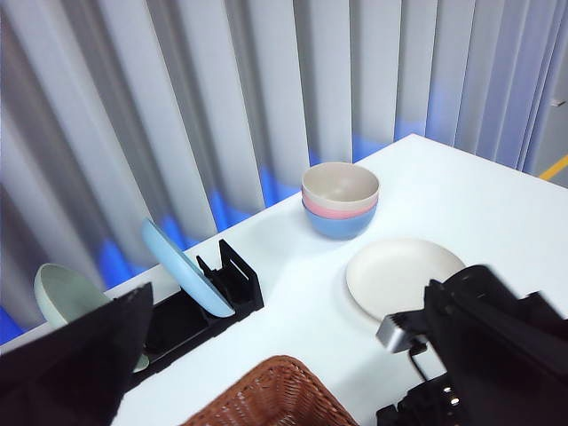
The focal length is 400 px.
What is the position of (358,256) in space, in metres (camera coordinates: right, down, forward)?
(0.121, 0.078, 0.729)

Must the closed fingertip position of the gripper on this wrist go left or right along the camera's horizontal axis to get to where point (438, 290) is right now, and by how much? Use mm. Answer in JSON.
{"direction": "right", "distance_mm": 45}

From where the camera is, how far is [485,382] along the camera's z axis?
10.1 centimetres

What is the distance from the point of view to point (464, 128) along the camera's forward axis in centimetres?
131.7

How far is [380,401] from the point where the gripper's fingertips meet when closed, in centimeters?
47.3

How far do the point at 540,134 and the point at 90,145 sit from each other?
1591 millimetres

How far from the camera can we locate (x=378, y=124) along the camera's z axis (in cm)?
103.6

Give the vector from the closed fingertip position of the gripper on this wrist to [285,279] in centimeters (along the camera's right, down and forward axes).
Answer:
(-1.0, 9.2, 59.8)

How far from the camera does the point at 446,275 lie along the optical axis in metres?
0.689

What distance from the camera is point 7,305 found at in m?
0.676

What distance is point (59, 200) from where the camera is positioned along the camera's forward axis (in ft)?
2.135

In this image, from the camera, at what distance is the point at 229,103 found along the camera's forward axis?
755 millimetres

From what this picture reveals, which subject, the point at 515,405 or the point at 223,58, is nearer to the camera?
the point at 515,405

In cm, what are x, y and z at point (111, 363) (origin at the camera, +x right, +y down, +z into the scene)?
(-4.6, 3.9, 10.4)

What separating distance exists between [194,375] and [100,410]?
537 mm

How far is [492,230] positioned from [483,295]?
53.8 centimetres

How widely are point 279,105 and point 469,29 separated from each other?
58.6cm

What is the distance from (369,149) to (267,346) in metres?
0.634

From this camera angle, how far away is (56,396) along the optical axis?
8.4 centimetres

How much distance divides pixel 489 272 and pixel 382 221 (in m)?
0.527

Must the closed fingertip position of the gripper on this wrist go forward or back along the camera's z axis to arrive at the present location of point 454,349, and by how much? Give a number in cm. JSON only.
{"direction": "back", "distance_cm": 1.9}

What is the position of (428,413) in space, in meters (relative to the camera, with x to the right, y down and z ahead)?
(0.125, 0.182, 0.369)

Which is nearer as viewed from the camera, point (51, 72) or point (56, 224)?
point (51, 72)

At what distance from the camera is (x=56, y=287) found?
53.4cm

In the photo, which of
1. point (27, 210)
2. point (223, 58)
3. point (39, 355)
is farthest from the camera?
point (223, 58)

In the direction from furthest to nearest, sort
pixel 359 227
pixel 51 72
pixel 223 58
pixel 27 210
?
pixel 359 227 > pixel 223 58 > pixel 27 210 > pixel 51 72

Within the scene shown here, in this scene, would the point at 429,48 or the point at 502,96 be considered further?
the point at 502,96
